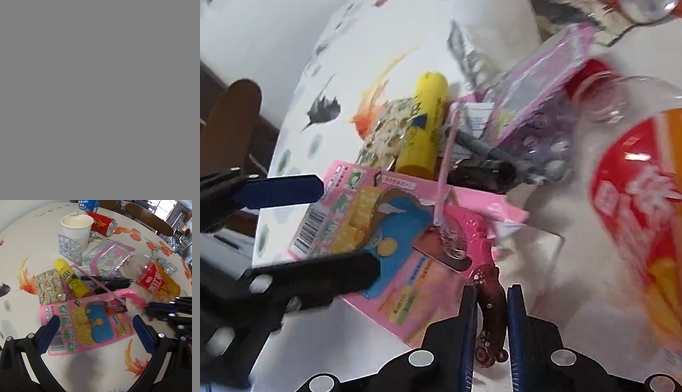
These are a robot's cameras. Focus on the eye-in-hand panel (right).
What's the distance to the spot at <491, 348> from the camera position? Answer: 11.2 centimetres
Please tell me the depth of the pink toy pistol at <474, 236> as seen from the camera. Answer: 14.0 centimetres
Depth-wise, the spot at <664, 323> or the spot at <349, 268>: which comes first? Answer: The spot at <664, 323>
